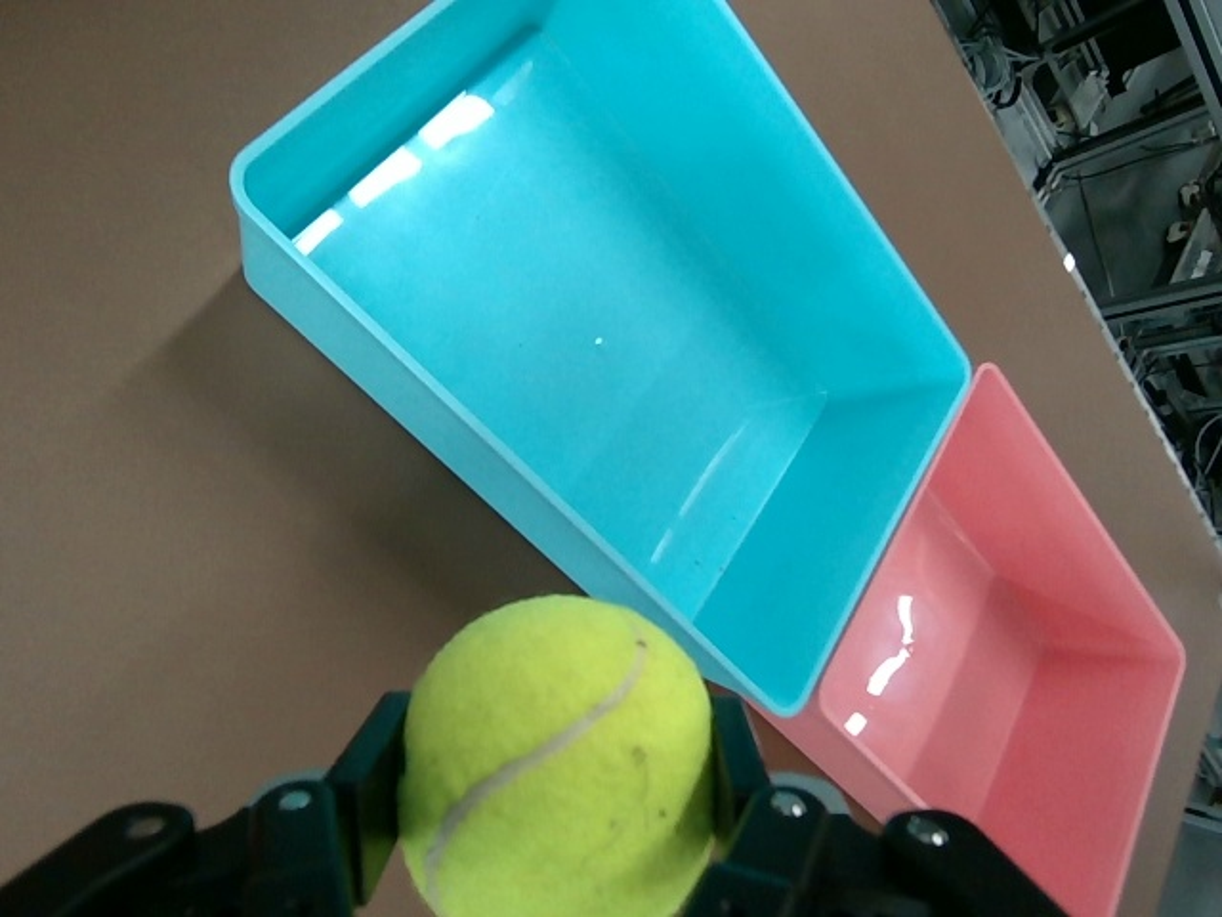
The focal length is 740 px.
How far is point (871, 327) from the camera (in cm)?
44.5
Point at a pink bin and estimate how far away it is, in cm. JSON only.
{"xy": [1012, 671], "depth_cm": 59.3}
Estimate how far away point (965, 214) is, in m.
0.609
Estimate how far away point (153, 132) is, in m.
0.315
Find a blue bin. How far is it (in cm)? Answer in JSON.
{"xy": [611, 365], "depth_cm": 42.3}
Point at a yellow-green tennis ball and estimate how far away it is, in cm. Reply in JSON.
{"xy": [558, 755], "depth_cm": 12.5}
